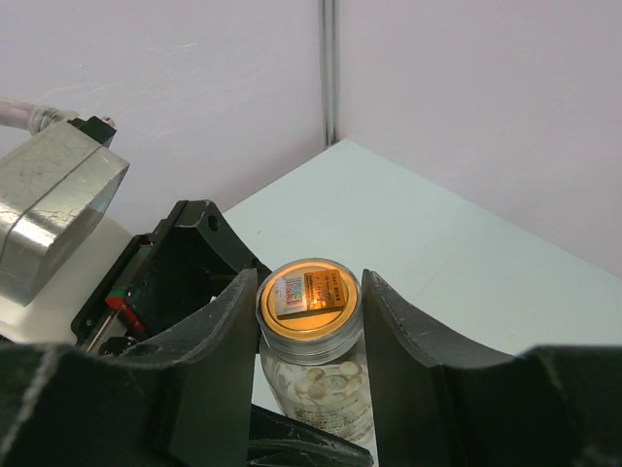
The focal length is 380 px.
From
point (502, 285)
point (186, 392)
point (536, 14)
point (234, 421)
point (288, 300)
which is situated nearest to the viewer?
point (186, 392)

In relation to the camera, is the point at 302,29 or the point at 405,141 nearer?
the point at 302,29

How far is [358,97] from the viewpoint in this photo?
0.904 meters

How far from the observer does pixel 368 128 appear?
36.83 inches

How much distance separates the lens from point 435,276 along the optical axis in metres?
0.688

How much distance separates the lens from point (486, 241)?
73.4 centimetres

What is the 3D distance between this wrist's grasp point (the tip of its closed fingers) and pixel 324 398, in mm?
48

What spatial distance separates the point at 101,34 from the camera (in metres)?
0.555

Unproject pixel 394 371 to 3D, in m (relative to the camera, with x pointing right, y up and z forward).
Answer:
(0.020, -0.033, 0.094)

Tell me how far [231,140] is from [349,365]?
0.744m

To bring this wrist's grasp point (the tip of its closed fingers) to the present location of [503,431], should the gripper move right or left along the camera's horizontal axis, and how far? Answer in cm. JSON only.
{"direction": "right", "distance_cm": 2.4}

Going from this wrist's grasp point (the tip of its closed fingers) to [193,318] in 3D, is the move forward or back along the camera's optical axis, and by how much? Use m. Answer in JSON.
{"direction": "back", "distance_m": 0.053}

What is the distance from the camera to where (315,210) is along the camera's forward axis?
0.827 m

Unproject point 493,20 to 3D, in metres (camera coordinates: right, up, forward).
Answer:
(0.285, 0.344, 0.602)

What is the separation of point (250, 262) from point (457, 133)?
0.676 meters

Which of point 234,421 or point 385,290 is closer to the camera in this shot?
point 234,421

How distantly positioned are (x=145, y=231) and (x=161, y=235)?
0.665 meters

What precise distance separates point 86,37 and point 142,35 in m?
0.083

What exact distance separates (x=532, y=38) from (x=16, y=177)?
69.1 centimetres

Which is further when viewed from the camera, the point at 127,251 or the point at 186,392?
the point at 127,251

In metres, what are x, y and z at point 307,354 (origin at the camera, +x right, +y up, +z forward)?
(-0.003, -0.042, 0.136)

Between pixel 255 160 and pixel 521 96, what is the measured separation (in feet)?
1.822

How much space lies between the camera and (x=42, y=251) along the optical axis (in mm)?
101

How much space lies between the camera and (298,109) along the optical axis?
0.912 metres

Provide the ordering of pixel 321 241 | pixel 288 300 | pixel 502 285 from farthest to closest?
1. pixel 321 241
2. pixel 502 285
3. pixel 288 300

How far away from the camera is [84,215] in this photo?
0.372 ft

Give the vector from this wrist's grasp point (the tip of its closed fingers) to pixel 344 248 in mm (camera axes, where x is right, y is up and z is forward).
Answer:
(58, -8, 597)
